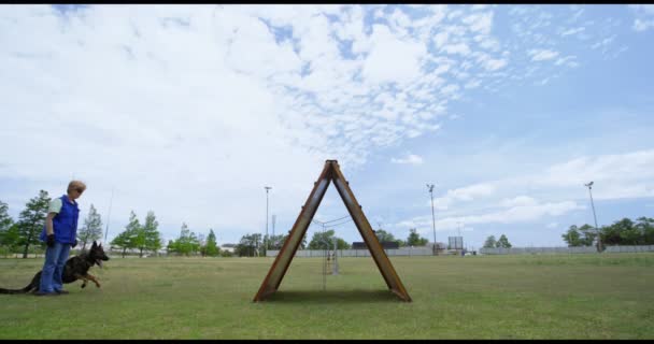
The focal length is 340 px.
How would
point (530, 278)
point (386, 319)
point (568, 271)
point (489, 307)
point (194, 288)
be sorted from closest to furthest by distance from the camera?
point (386, 319), point (489, 307), point (194, 288), point (530, 278), point (568, 271)

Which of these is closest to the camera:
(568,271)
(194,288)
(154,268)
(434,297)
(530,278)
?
(434,297)

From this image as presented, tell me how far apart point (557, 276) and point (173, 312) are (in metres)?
12.3

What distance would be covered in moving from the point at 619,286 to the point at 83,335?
10.8m

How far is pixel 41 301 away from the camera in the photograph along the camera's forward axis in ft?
18.8

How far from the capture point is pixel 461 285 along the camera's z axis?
9203mm

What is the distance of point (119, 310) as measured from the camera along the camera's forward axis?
5043mm

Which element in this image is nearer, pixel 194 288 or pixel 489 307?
pixel 489 307

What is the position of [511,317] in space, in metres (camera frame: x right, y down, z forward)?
(2.50, 1.98, 4.62)

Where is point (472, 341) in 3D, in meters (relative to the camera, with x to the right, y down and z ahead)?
(1.42, 1.65, 3.33)

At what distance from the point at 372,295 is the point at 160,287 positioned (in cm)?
517

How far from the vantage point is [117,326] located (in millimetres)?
3955

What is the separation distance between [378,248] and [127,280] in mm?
8451

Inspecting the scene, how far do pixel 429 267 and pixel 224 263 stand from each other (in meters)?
15.9

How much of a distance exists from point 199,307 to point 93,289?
4.32 meters

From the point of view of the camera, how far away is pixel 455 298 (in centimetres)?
655

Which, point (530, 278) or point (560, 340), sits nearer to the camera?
point (560, 340)

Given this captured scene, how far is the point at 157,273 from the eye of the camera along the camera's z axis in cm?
1372

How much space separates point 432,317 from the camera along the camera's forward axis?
180 inches

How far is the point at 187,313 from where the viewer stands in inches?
191

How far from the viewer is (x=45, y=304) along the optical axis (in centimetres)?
538

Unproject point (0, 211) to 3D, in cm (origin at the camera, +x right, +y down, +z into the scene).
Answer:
(-3977, 478, 4156)

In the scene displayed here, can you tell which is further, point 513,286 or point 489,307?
point 513,286
